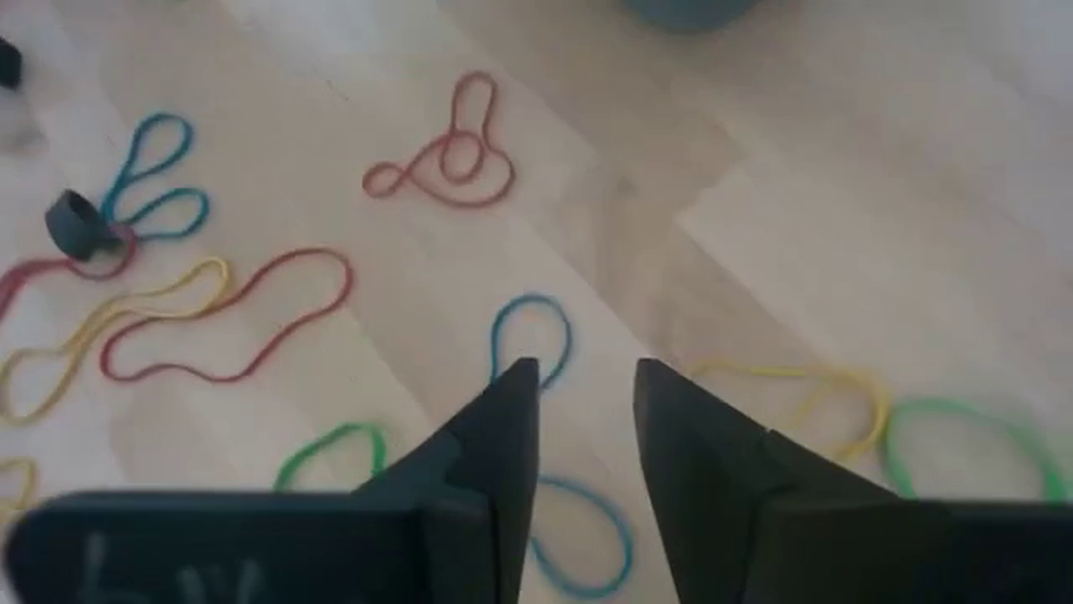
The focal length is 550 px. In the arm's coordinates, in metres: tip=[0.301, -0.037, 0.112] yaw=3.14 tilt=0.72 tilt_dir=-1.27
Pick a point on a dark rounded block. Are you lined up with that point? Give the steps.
Dark rounded block: at (79, 232)
Where the gripper would land if it went straight down: (635, 437)
Gap right in the picture ≈ -0.285 m
Gap up in the picture ≈ 0.108 m
Picture right, in the arm's axes = (cos(yaw), sin(yaw)) = (cos(3.14), sin(3.14)) = (-1.000, 0.002)
Picture up, in the arm's axes = (-sin(yaw), cos(yaw)) = (-0.002, -1.000)
Move = gap right × picture right + gap up × picture up = -0.285 × (-1.000, 0.002) + 0.108 × (-0.002, -1.000) = (0.285, -0.109) m
Target = tip + move = (0.301, -0.037) + (0.285, -0.109) = (0.586, -0.146) m
Length of the move = √(0.285² + (-0.109)²) = 0.305 m
Lined up (within 0.02 m)? 0.305 ≥ 0.02, so no
